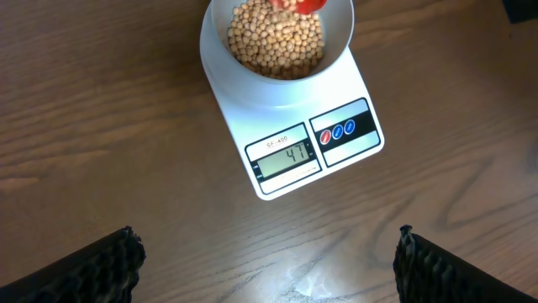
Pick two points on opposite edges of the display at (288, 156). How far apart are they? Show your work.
Actual span ≈ 5.1 cm
Endpoints: (260, 169), (305, 150)
Apparent span = √((305 − 260)² + (169 − 150)²) = 49 px
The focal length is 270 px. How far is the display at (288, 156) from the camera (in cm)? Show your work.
Distance from the camera = focal length × actual span / apparent span = 270 × 5.1 / 49 = 28.1 cm
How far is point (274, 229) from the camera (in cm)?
29.6
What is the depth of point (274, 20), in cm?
25.5
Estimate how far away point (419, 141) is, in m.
0.321
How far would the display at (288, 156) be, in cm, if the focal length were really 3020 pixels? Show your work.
Distance from the camera = focal length × actual span / apparent span = 3020 × 5.1 / 49 = 314.3 cm
